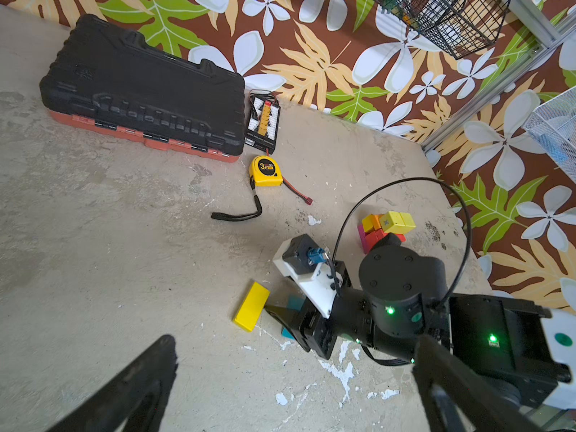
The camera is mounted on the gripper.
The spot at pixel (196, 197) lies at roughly 39 cm from the camera.
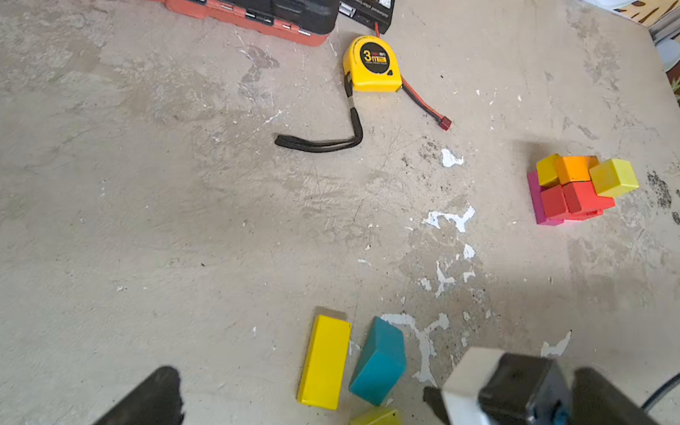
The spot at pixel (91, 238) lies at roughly 30 cm from the camera.
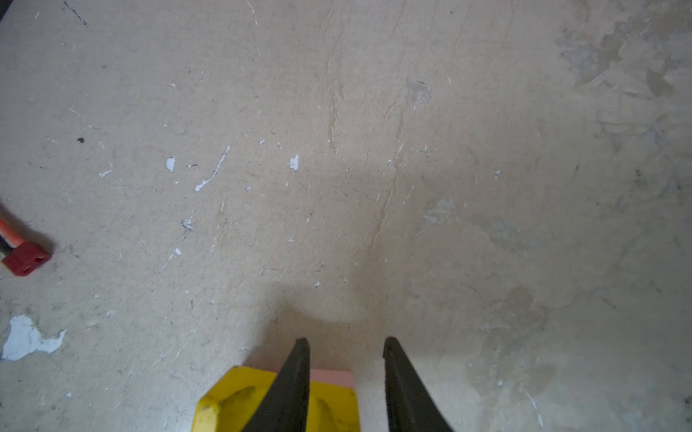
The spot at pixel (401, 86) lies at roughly 15 cm from the camera.
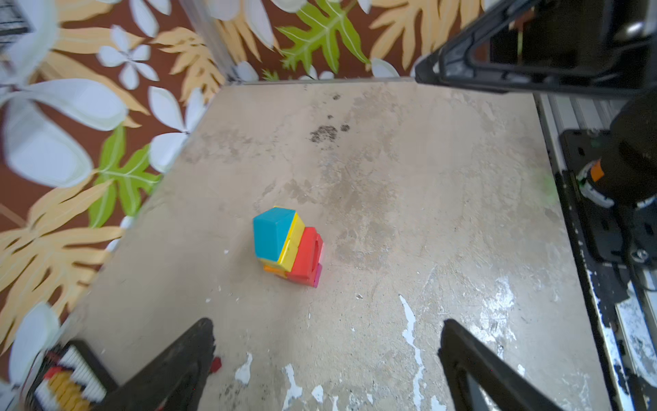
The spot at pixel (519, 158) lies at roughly 36 cm from the camera.
